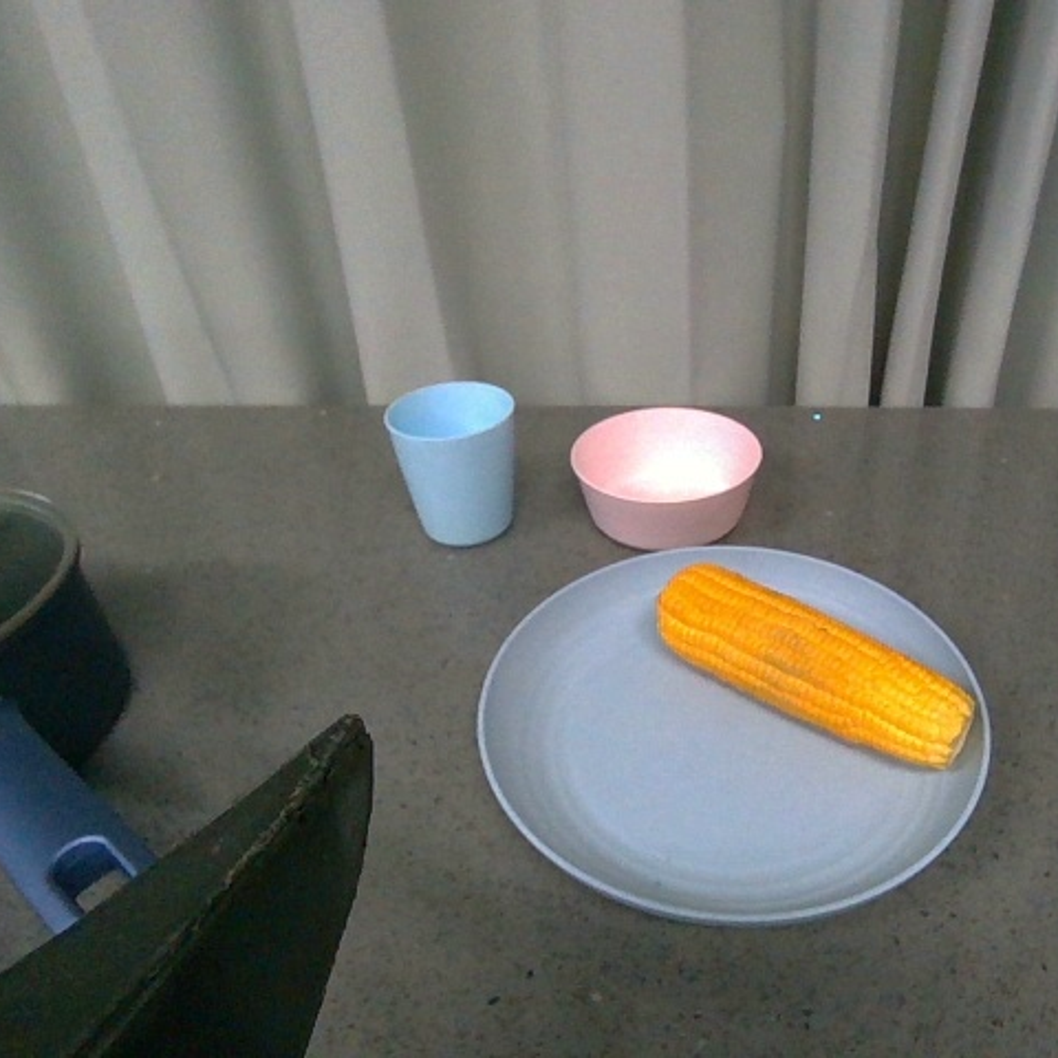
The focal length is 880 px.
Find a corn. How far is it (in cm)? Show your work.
Pixel: (743, 633)
Endpoints: (662, 591), (962, 741)
Span in the image = sqrt((962 - 662)^2 + (741 - 591)^2) = 335 px
Real span: about 15.4 cm
Depth = focal length * real span / span in the image = 880 * 15.4 / 335 = 40.5 cm
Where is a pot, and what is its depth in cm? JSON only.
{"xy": [38, 660], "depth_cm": 37.5}
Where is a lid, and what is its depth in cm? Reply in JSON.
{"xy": [14, 545], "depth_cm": 43.5}
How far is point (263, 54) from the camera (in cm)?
60.7
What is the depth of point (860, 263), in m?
0.63
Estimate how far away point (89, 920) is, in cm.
6.7
